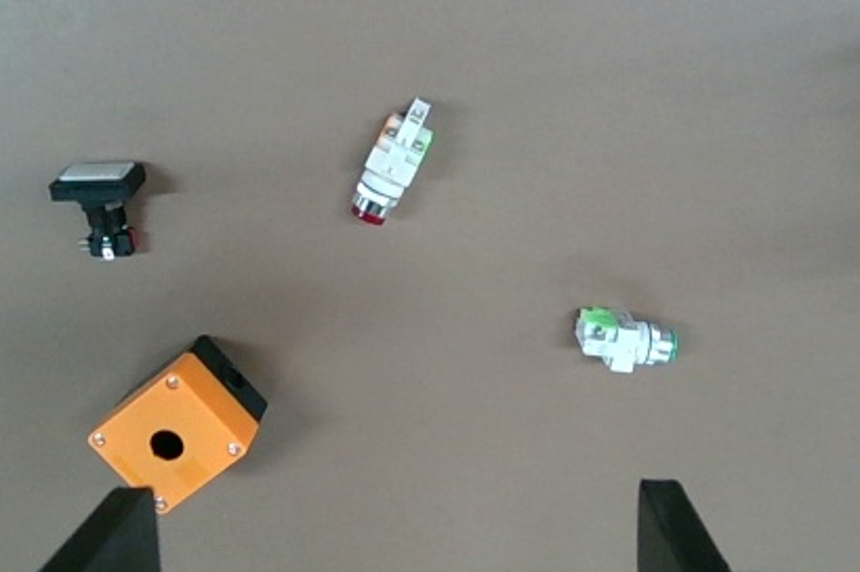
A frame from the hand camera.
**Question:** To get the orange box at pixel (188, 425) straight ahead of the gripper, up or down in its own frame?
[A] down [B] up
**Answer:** [A]

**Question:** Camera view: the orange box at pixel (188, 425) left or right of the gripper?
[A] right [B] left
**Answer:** [B]

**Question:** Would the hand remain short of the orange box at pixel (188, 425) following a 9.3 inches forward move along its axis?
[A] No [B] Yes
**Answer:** [B]

